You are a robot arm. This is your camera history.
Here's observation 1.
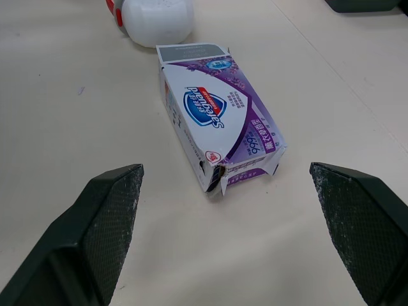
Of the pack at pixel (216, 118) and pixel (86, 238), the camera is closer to pixel (86, 238).
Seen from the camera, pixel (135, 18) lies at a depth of 8.1 inches.
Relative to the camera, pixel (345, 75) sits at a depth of 10.4 inches.
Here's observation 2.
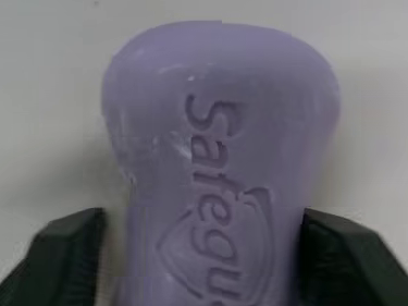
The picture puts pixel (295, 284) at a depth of 3.3 inches.
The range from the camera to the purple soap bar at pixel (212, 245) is 3.0 inches.
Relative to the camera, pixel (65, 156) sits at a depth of 3.9 inches.
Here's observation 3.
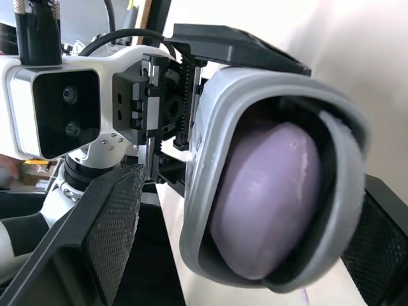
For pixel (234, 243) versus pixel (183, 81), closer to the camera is pixel (234, 243).
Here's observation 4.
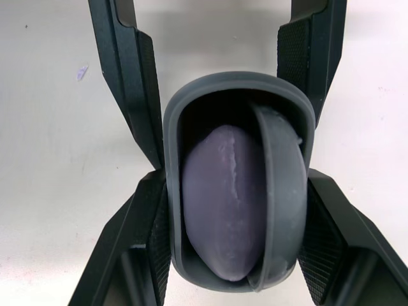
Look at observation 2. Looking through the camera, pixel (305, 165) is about 3.5 inches away.
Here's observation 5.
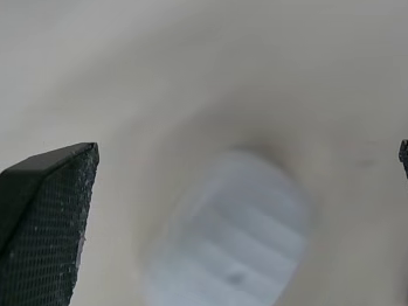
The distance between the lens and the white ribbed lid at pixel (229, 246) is 5.8 inches.
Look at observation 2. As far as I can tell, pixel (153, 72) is 3.1 inches from the camera.
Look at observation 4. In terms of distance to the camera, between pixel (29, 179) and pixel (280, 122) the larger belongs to pixel (29, 179).
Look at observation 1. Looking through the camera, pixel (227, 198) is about 6.5 inches away.
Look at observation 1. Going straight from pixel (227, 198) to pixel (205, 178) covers 0.9 inches.
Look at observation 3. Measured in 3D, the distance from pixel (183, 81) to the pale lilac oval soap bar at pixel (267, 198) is 4.3 inches.
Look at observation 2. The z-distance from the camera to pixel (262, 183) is 3.2 inches.
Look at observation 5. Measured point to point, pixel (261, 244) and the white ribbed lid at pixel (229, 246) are 0.4 inches apart.
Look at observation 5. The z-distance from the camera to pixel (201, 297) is 5.7 inches.
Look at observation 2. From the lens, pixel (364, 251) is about 2.9 inches away.
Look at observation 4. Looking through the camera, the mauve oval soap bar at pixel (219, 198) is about 2.3 inches away.
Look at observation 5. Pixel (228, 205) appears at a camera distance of 5.8 inches.
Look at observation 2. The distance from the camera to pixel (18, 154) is 3.9 inches.
